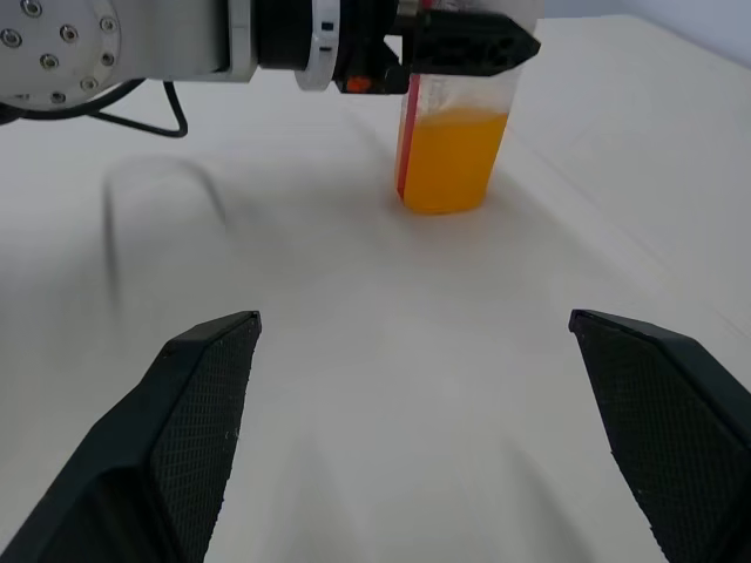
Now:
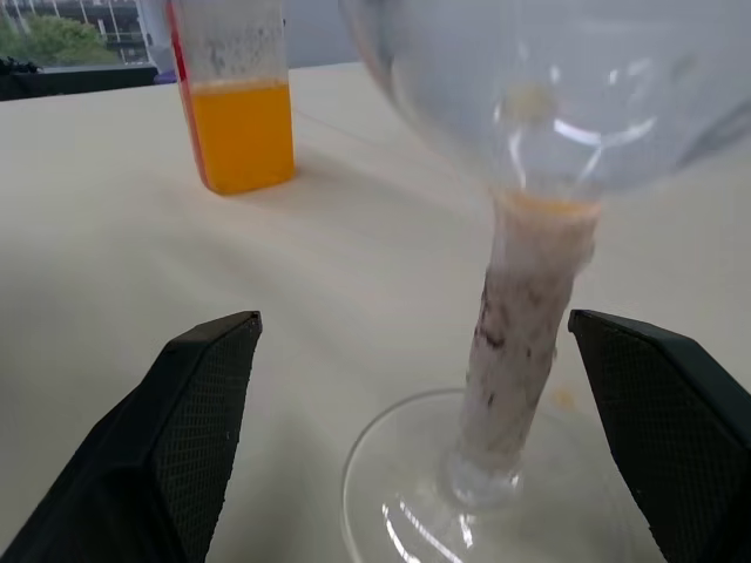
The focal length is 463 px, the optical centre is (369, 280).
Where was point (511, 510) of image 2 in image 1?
out of view
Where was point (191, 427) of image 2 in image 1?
on the gripper
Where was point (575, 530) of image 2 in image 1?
out of view
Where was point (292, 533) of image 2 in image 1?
out of view
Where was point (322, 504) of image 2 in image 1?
out of view
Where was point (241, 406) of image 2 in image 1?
on the gripper
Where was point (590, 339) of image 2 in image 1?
on the gripper
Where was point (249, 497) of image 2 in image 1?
out of view
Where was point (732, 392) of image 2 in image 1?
on the gripper
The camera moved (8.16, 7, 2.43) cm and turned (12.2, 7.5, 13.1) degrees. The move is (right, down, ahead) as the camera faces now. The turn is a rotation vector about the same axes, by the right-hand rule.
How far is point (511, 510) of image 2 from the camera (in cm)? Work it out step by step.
Same point in image 1: out of view, so can't triangulate
Depth by eye ~ 10.5 cm
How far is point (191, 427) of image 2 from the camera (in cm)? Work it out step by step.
Same point in image 1: it moves with the camera, so can't triangulate
Depth by eye ~ 6.6 cm
